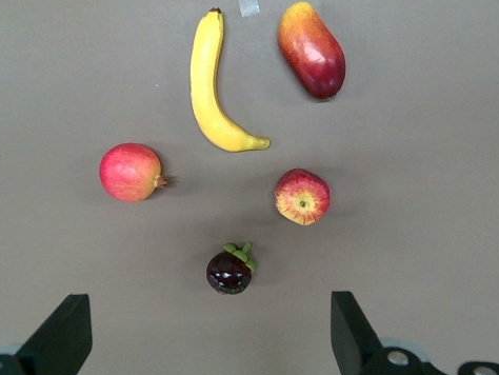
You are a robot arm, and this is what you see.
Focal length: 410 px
To fit around the small red apple at pixel (x=302, y=193), the fingers should spread 69 millimeters.
The small red apple at pixel (x=302, y=193) and the banana at pixel (x=220, y=130) are 132 millimeters apart.
The distance between the lens and the small red apple at pixel (x=302, y=193) is 507 millimeters.
